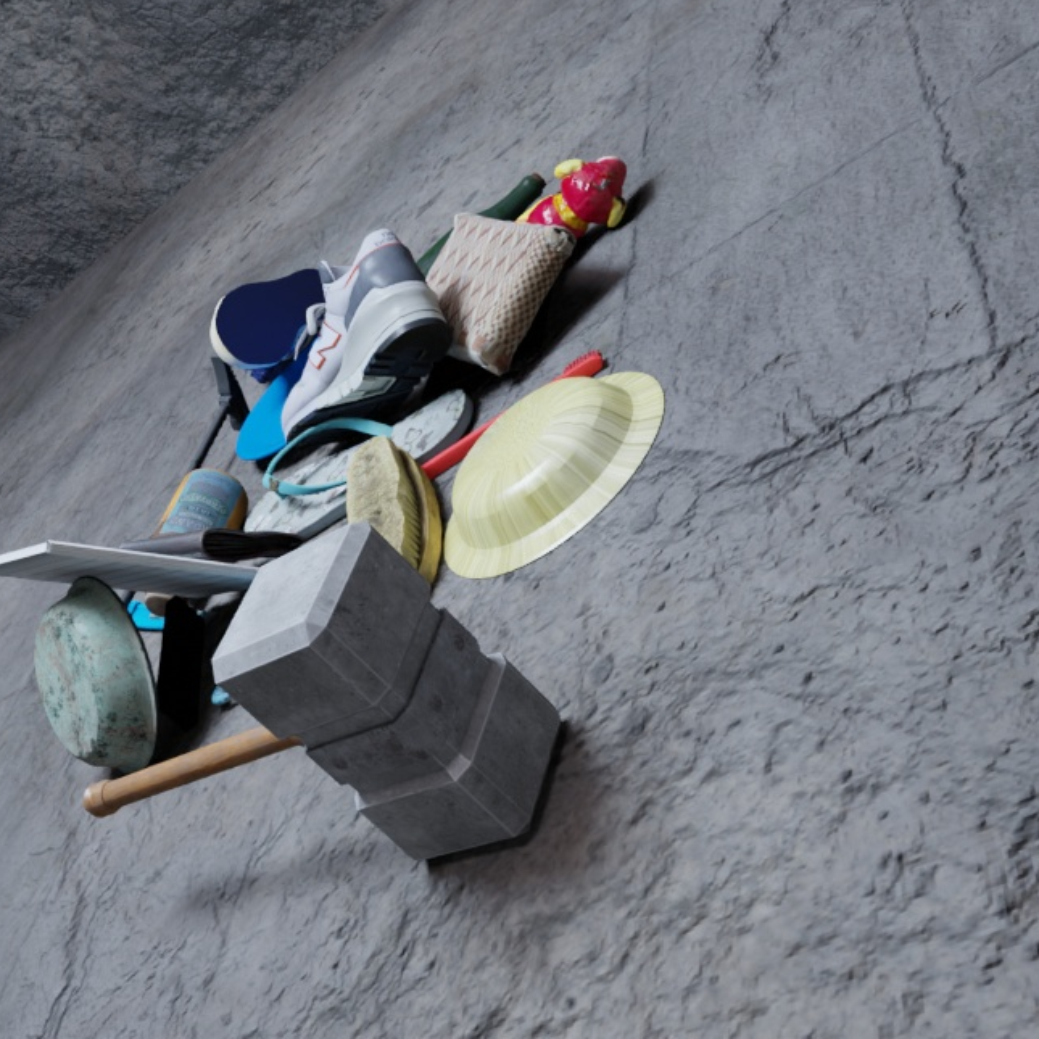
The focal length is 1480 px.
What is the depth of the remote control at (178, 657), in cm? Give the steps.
Edge pixels: (184, 599), (178, 732)
True size across the line of sight ≈ 10.6 cm
Apparent size = sqrt((184 - 178)^2 + (732 - 599)^2) = 133 px
Distance = focal length * true size / apparent size = 1480 * 10.6 / 133 = 118.0 cm
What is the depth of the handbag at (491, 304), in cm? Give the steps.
Edge pixels: (521, 222), (454, 357)
True size across the line of sight ≈ 12.3 cm
Apparent size = sqrt((521 - 454)^2 + (357 - 222)^2) = 151 px
Distance = focal length * true size / apparent size = 1480 * 12.3 / 151 = 120.6 cm
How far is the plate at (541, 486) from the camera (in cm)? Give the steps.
Edge pixels: (643, 373), (448, 568)
True size across the line of sight ≈ 18.4 cm
Apparent size = sqrt((643 - 448)^2 + (568 - 373)^2) = 276 px
Distance = focal length * true size / apparent size = 1480 * 18.4 / 276 = 98.7 cm
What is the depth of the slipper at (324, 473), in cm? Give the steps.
Edge pixels: (256, 530), (460, 389)
True size across the line of sight ≈ 20.5 cm
Apparent size = sqrt((460 - 256)^2 + (530 - 389)^2) = 248 px
Distance = focal length * true size / apparent size = 1480 * 20.5 / 248 = 122.3 cm
